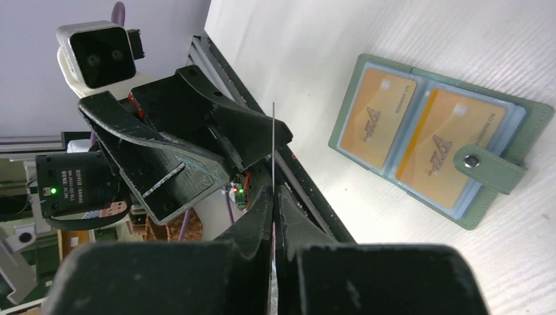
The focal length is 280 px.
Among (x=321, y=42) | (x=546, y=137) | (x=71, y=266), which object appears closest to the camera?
(x=71, y=266)

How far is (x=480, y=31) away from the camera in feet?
0.683

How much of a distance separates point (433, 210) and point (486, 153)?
7.5 centimetres

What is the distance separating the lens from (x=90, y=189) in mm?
246

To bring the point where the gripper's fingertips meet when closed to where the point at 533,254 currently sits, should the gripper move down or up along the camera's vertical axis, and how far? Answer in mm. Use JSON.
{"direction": "down", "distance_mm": 50}

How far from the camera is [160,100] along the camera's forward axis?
8.92 inches

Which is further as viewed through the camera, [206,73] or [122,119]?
[206,73]

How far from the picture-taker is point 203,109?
23.1cm

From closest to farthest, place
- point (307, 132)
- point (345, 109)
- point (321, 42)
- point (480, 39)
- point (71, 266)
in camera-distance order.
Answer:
1. point (71, 266)
2. point (480, 39)
3. point (345, 109)
4. point (321, 42)
5. point (307, 132)

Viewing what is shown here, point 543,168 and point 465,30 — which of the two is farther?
point 465,30

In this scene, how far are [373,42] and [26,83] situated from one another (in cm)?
59.4

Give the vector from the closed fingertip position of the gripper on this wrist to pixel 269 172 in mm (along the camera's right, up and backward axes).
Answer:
(-10, -3, -271)

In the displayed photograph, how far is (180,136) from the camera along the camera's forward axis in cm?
22.5

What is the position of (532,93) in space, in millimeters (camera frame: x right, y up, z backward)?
(172, 44, -190)

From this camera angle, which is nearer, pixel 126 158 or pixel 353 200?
pixel 126 158

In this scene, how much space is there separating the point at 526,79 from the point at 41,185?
1.212ft

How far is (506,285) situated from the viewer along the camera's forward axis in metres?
0.211

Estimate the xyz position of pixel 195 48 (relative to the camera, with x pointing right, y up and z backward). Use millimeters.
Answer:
(-170, 230, -590)

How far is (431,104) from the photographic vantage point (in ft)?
0.762

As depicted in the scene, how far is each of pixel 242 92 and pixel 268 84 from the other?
0.070 m

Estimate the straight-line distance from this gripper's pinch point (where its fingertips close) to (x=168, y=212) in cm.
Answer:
9.0

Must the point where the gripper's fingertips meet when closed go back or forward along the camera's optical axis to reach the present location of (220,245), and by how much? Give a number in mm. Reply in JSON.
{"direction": "back", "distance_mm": 115}

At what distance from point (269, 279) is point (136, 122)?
0.166m

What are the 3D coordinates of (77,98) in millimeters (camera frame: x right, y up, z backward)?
(-407, 124, -575)

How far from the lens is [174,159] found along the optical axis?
0.177 metres

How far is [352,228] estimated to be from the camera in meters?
0.318

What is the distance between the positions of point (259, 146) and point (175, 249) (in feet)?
0.568
